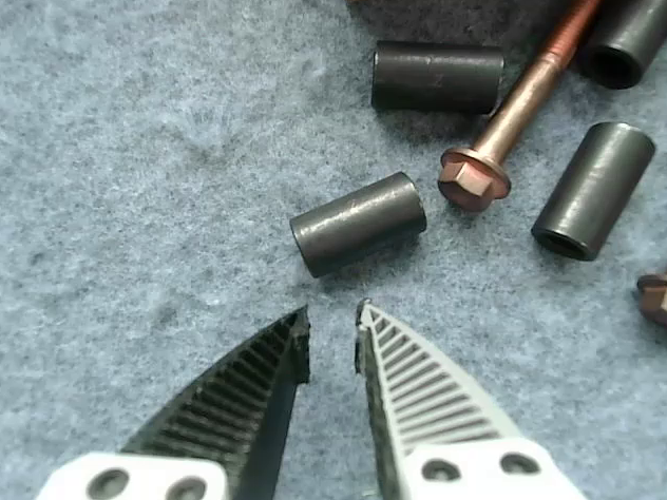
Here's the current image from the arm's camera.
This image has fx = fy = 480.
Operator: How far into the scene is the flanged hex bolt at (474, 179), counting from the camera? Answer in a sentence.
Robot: Looking through the camera, the flanged hex bolt at (474, 179) is about 12.4 centimeters away.
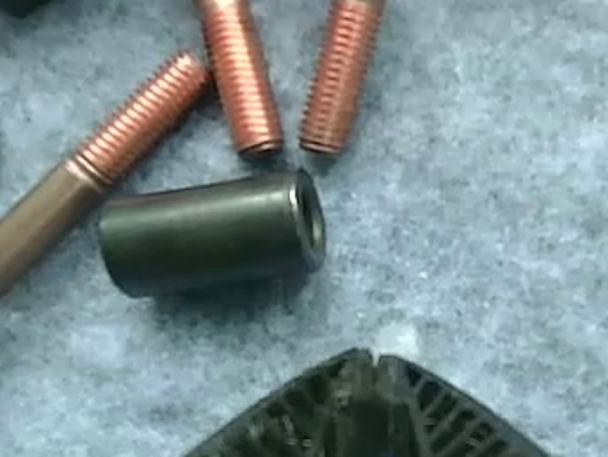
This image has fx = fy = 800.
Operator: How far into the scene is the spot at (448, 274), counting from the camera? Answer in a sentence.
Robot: Looking through the camera, the spot at (448, 274) is about 13.9 centimeters away.
